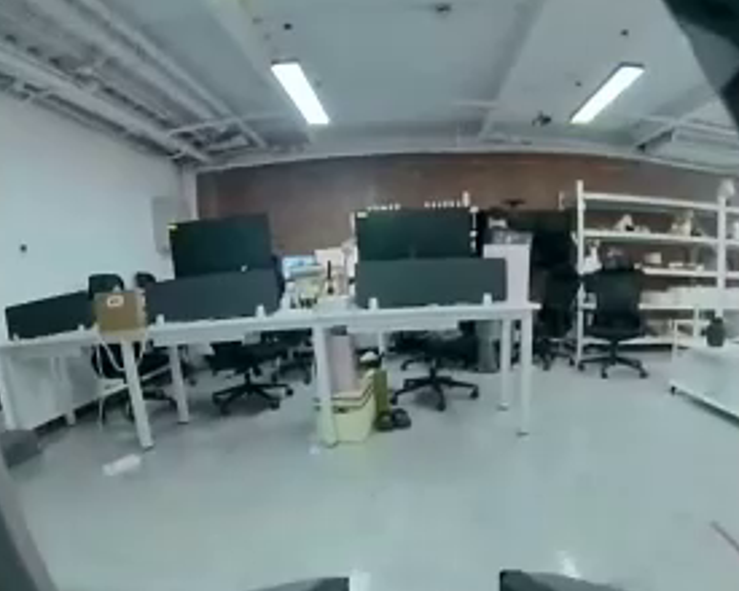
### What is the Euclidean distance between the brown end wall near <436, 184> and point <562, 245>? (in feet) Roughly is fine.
5ft

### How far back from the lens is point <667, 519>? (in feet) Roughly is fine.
4ft

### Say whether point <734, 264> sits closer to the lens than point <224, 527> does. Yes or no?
no

